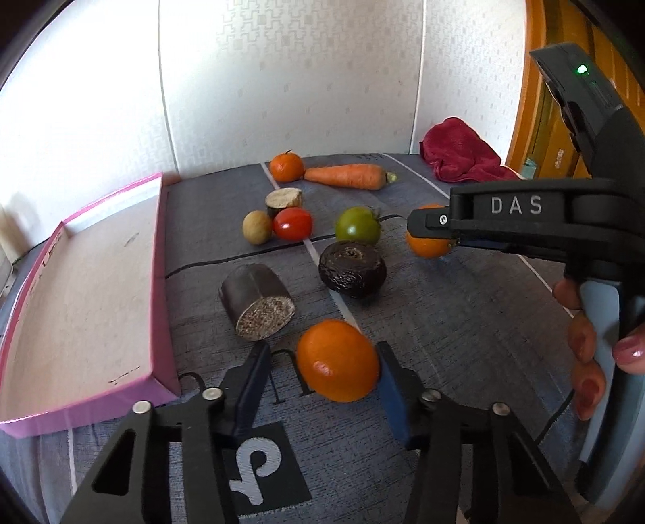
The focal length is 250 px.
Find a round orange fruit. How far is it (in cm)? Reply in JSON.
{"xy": [337, 361], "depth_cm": 9.5}
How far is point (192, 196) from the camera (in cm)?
25.5
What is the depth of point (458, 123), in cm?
29.4
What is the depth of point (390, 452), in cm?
9.1
